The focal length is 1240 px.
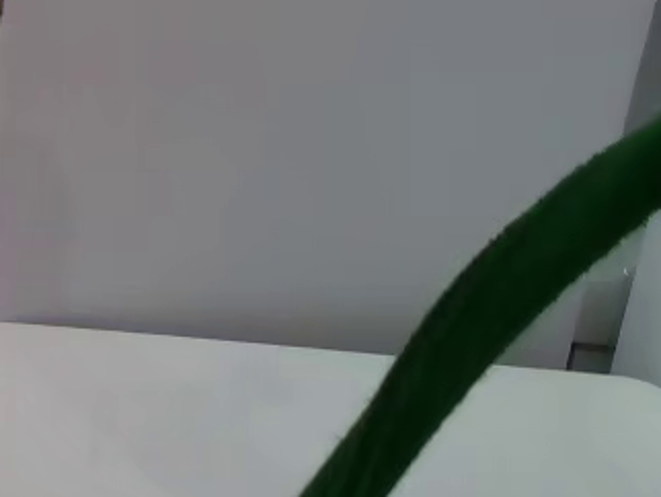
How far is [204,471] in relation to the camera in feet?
2.104

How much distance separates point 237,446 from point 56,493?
0.106 metres

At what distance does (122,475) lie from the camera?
62.9 cm

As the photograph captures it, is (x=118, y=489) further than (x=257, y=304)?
No

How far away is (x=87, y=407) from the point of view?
27.41 inches

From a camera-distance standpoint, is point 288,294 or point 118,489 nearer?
point 118,489

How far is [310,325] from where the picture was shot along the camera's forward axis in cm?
86.0

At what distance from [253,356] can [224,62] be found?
0.611 feet

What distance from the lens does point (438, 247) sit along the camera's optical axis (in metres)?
0.855

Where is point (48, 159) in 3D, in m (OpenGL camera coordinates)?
(-0.175, 0.055, -0.797)

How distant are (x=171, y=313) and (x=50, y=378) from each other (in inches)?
5.20

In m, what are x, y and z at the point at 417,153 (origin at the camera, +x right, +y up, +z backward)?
(0.059, 0.064, -0.836)

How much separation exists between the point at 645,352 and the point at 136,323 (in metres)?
0.368

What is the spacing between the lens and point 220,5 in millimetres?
786

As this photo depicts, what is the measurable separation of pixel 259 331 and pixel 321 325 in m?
0.043

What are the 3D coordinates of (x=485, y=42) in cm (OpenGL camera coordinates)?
(10.2, 13.6, -82.1)

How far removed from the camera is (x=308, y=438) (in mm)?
691

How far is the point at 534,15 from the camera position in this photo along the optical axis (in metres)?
0.821

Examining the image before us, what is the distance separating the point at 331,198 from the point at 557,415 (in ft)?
0.685

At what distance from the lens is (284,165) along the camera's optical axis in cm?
82.6
